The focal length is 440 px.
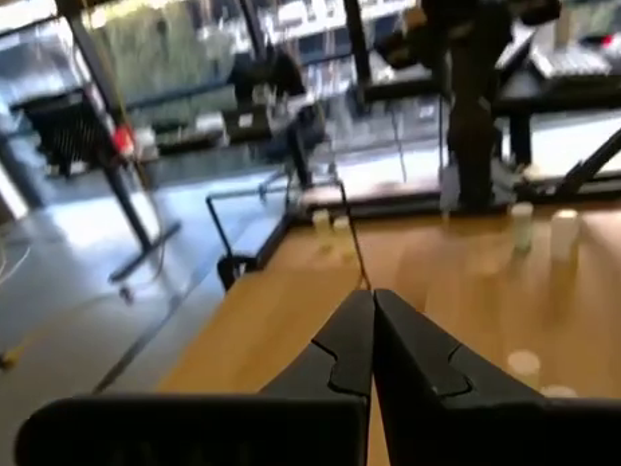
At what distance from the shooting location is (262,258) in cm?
77.5

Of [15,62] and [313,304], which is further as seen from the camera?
[15,62]

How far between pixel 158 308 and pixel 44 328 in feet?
2.50

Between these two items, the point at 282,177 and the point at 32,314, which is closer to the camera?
the point at 32,314

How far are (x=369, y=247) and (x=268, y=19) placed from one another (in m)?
3.03

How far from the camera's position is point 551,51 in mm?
1365

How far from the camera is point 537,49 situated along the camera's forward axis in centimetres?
142.4

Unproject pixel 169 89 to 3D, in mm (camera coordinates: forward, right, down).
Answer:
(3723, -1185, -1211)

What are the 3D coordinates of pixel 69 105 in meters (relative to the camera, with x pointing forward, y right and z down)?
(2.437, -1.321, -0.698)

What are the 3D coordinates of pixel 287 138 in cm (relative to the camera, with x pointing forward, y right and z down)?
(283.0, -14.5, -60.8)

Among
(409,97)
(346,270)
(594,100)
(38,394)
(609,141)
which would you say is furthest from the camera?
(38,394)

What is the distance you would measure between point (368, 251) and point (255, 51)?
3060 millimetres

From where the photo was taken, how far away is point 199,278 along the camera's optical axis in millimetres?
2691

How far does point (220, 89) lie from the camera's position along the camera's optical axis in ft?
11.97

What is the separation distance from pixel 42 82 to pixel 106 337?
275.0 centimetres

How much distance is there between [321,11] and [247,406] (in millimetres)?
3524

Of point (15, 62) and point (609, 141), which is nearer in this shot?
point (609, 141)

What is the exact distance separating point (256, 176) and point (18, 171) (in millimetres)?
2612

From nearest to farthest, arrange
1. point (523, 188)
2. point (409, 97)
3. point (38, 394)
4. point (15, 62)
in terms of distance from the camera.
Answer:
point (523, 188)
point (409, 97)
point (38, 394)
point (15, 62)

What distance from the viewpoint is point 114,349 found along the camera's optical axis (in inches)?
88.61

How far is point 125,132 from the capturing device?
2819 millimetres

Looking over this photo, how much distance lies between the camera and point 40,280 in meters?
3.33

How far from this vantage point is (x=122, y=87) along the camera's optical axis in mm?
3794
